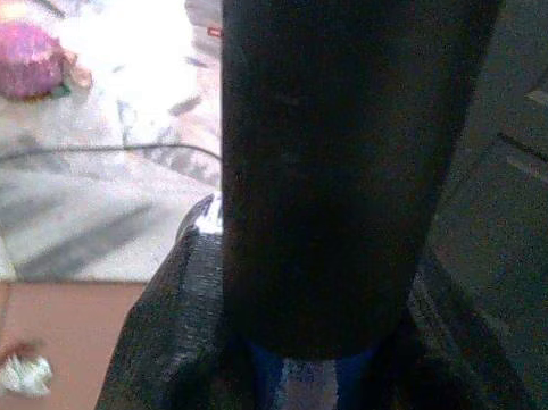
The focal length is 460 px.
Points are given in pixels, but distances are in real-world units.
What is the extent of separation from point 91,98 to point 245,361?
56.64 inches

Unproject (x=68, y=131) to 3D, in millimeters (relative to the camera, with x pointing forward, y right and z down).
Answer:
(1223, -558, -201)

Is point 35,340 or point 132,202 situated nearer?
point 35,340

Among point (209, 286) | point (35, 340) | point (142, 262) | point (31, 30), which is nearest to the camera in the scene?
point (209, 286)

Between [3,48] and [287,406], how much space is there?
142.0 centimetres

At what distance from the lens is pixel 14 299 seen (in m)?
0.866

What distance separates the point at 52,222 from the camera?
1.005 meters

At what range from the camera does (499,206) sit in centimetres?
84.0

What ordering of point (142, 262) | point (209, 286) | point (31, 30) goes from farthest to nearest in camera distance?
1. point (31, 30)
2. point (142, 262)
3. point (209, 286)

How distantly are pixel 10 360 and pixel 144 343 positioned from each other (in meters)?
0.881

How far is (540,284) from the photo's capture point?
887 millimetres

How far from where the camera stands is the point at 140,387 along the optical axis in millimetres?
55

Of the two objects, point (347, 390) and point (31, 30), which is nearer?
point (347, 390)

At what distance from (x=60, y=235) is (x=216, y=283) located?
3.384 ft

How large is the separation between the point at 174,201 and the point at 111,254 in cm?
22.4

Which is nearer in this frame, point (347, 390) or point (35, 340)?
point (347, 390)

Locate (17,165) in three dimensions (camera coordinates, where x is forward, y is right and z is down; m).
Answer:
(1.088, -0.622, -0.096)

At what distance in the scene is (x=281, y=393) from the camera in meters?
0.066

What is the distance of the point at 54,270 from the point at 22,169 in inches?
12.23

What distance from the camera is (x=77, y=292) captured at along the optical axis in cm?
91.2

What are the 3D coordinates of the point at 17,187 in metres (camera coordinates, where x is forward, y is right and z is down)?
(1.040, -0.592, -0.039)

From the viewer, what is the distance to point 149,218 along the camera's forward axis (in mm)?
1094

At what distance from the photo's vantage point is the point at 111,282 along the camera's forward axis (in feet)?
3.113
